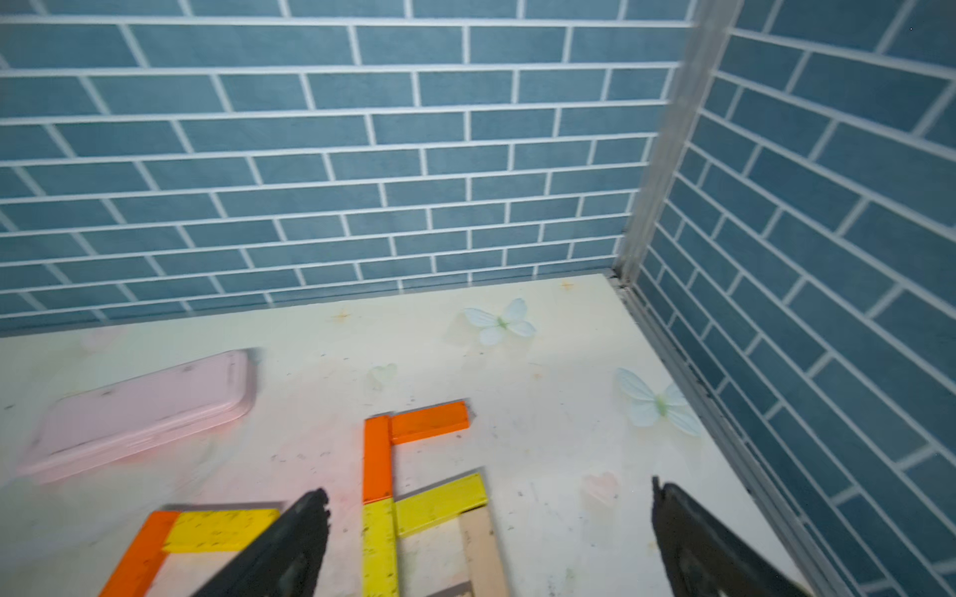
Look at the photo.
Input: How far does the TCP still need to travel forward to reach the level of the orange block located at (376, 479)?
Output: about 17.5 centimeters
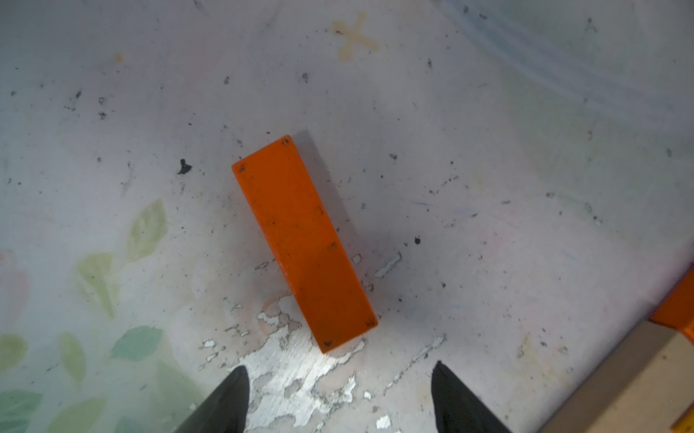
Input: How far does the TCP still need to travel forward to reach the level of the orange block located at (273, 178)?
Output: about 4.1 centimeters
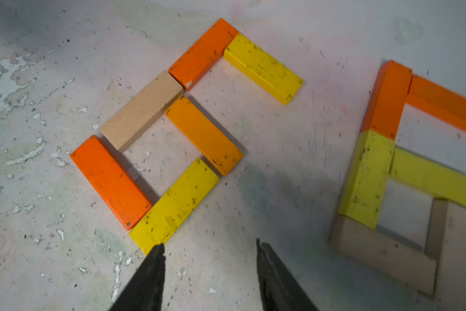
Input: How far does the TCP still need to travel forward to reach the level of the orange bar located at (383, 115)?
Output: about 14.5 centimeters
